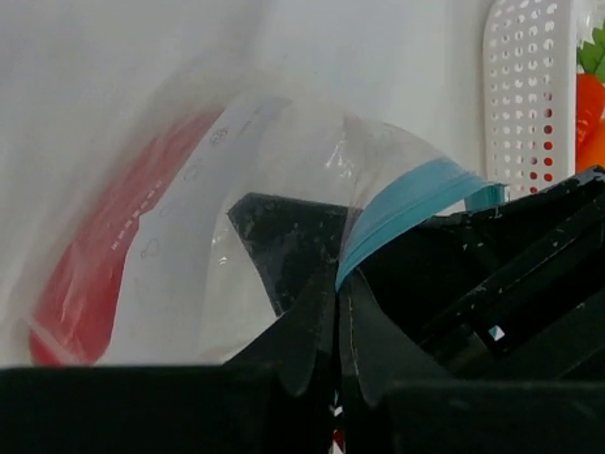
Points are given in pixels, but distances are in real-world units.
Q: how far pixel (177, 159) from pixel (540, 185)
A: 25.8 cm.
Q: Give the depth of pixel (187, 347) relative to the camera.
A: 27.6 cm.
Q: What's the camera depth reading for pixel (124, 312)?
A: 25.5 cm.
